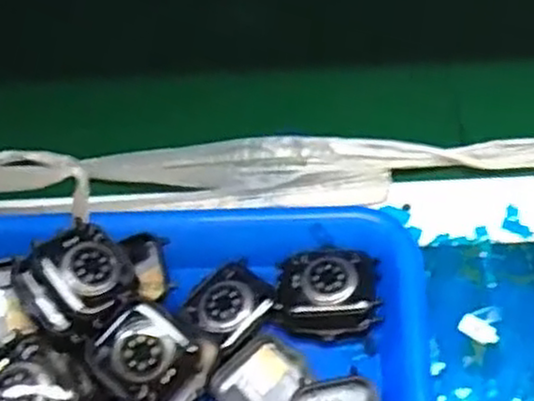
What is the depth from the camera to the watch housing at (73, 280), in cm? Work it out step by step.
Edge pixels: (22, 307), (127, 254)
Physical size parallel to the image plane: about 5.2 cm
Size in the image = sqrt((127 - 22)^2 + (307 - 254)^2) = 118 px
Focal length: about 730 px
Depth = focal length * physical size / size in the image = 730 * 5.2 / 118 = 32.2 cm
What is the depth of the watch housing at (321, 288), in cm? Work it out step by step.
Edge pixels: (275, 300), (380, 300)
Physical size parallel to the image plane: about 4.9 cm
Size in the image = 380 - 275 = 105 px
Depth = focal length * physical size / size in the image = 730 * 4.9 / 105 = 34.1 cm
